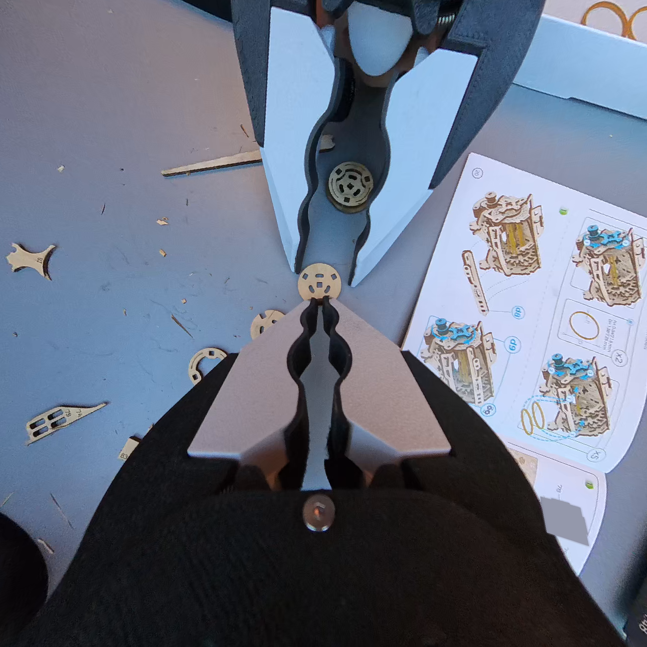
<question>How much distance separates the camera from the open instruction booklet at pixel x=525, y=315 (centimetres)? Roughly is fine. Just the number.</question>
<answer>16</answer>
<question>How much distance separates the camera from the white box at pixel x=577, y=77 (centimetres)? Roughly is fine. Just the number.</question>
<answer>15</answer>
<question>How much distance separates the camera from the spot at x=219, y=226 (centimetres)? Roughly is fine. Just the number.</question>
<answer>16</answer>
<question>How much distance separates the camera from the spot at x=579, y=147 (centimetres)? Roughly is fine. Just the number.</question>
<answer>17</answer>
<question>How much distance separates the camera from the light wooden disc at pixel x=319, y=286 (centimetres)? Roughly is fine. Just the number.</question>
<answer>16</answer>
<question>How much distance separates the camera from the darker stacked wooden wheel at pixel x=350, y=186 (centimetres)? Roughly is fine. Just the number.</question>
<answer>16</answer>
